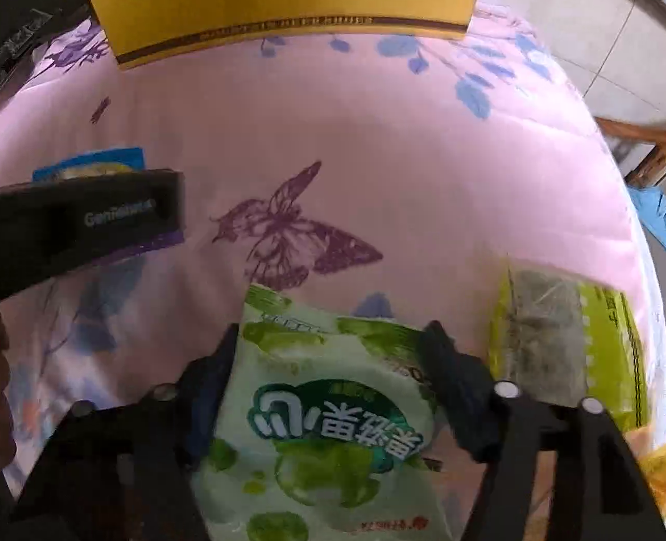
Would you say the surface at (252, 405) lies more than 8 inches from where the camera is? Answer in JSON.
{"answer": false}
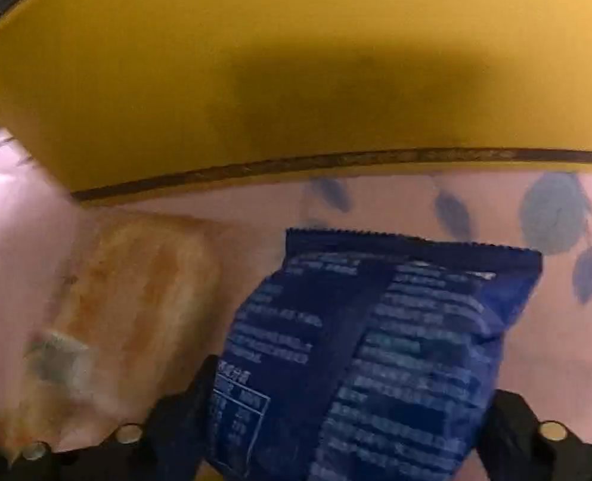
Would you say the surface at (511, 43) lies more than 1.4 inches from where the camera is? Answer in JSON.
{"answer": true}
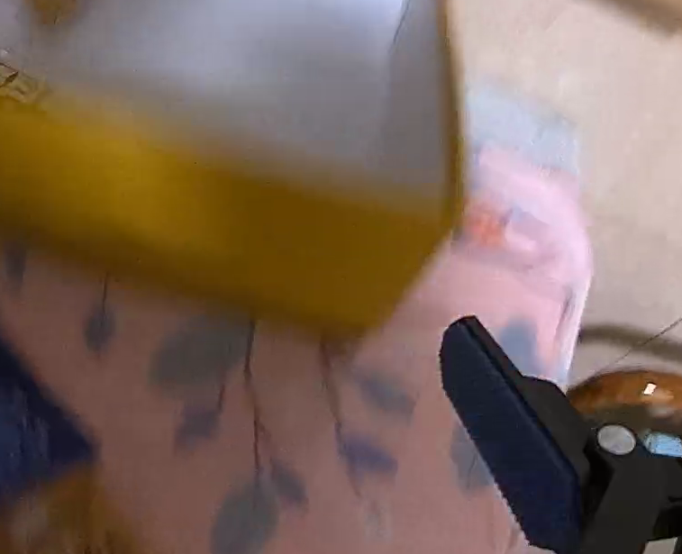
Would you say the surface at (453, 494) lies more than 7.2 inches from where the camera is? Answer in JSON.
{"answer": true}
